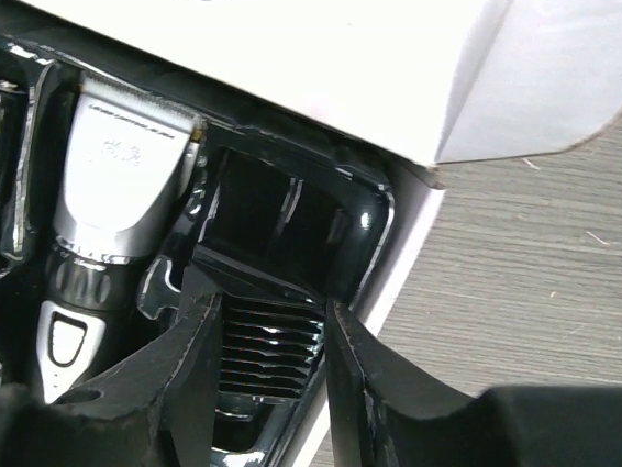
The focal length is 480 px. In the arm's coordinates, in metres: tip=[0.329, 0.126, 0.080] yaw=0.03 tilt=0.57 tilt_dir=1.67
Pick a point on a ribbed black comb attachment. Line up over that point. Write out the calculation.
Ribbed black comb attachment: pixel (264, 353)
Where the gripper would land: (277, 311)
Offset right in the picture ≈ -0.004 m
Offset up in the picture ≈ -0.012 m
Picture right, in the arm's axes = (cos(yaw), sin(yaw)) = (cos(0.03), sin(0.03)) = (1.000, 0.030)
Picture up, in the arm's axes = (-sin(yaw), cos(yaw)) = (-0.030, 1.000)
Move = offset right · picture right + offset up · picture up = -0.004 · (1.000, 0.030) + (-0.012) · (-0.030, 1.000) = (-0.004, -0.012) m
Target = tip + move = (0.329, 0.126) + (-0.004, -0.012) = (0.325, 0.114) m
Distance to move = √((-0.004)² + (-0.012)²) = 0.013 m
Already lined up (within 0.02 m)? 0.013 < 0.02, so yes
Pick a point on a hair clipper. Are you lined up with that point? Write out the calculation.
Hair clipper: pixel (110, 202)
Where the gripper would land: (277, 311)
Offset right in the picture ≈ -0.059 m
Offset up in the picture ≈ 0.030 m
Picture right, in the arm's axes = (cos(yaw), sin(yaw)) = (cos(0.03), sin(0.03)) = (1.000, 0.030)
Picture up, in the arm's axes = (-sin(yaw), cos(yaw)) = (-0.030, 1.000)
Move = offset right · picture right + offset up · picture up = -0.059 · (1.000, 0.030) + 0.030 · (-0.030, 1.000) = (-0.060, 0.028) m
Target = tip + move = (0.329, 0.126) + (-0.060, 0.028) = (0.269, 0.154) m
Distance to move = √((-0.060)² + 0.028²) = 0.066 m
Lined up (within 0.02 m)? 0.066 ≥ 0.02, so no
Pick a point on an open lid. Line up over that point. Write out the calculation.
Open lid: pixel (347, 58)
Where the gripper would land: (277, 311)
Offset right in the picture ≈ 0.019 m
Offset up in the picture ≈ 0.074 m
Picture right, in the arm's axes = (cos(yaw), sin(yaw)) = (cos(0.03), sin(0.03)) = (1.000, 0.030)
Picture up, in the arm's axes = (-sin(yaw), cos(yaw)) = (-0.030, 1.000)
Move = offset right · picture right + offset up · picture up = 0.019 · (1.000, 0.030) + 0.074 · (-0.030, 1.000) = (0.017, 0.075) m
Target = tip + move = (0.329, 0.126) + (0.017, 0.075) = (0.346, 0.201) m
Distance to move = √(0.017² + 0.075²) = 0.077 m
Already lined up (within 0.02 m)? 0.077 ≥ 0.02, so no
